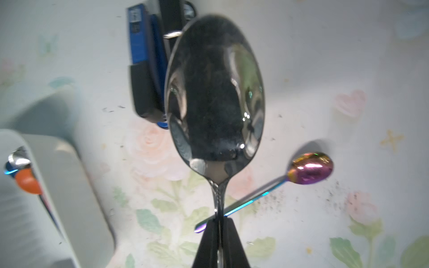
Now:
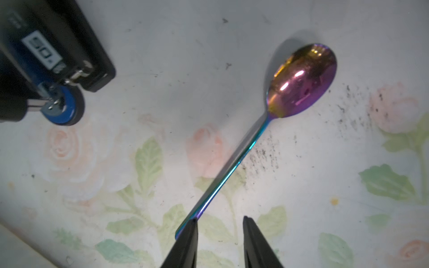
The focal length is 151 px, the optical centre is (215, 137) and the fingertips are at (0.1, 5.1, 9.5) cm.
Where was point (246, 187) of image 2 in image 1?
[255, 215]
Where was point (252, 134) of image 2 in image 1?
[272, 184]
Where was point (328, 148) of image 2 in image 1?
[315, 213]
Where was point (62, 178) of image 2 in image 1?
[140, 156]
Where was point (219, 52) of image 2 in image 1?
[270, 130]
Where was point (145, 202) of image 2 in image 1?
[186, 195]
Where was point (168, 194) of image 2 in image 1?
[203, 197]
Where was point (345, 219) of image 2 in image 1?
[311, 266]
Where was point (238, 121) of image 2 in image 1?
[266, 172]
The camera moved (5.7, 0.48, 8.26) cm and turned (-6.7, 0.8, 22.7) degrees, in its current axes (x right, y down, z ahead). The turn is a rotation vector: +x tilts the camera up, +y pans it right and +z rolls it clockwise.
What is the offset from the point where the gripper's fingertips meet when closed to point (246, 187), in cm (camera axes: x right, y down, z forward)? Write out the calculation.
Same point in image 1: (255, 215)
Lens distortion: small
Corrected for the turn = (255, 215) rotated by (6.7, -0.8, -22.7) degrees = (273, 174)
Disparity in x = 273 - 246 = 27 px
Pixels from centre = 273 - 215 = 58 px
Depth = (focal length * move right - pixels from centre * move ahead) / disparity = (151 * 5.7 - 58 * 8.26) / 27 = (860.7 - 479.08) / 27 = 381.62 / 27 = 14.1 cm
Right of the camera: about 2.9 cm
Down from the camera: about 4.3 cm
From the fingertips = (right, down, depth) - fingertips = (2.9, 4.3, 14.1) - (0.1, 5.1, 9.5) = (2.8, -0.8, 4.6) cm
Would the fingertips close on that exact spot? no
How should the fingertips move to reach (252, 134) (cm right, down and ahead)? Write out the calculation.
Same point in image 1: (272, 184)
Lens distortion: small, but non-square pixels can throw off triangulation
Depth by eye: about 13.8 cm
Right of the camera = (x - centre x) * depth / focal length = (252 - 215) * 13.8 / 151 = 3.4 cm
Down from the camera = (y - centre y) * depth / focal length = (134 - 137) * 13.8 / 151 = -0.3 cm
From the fingertips = (right, down, depth) - fingertips = (3.4, -0.3, 13.8) - (0.1, 5.1, 9.5) = (3.3, -5.4, 4.3) cm
Would the fingertips close on that exact spot? no
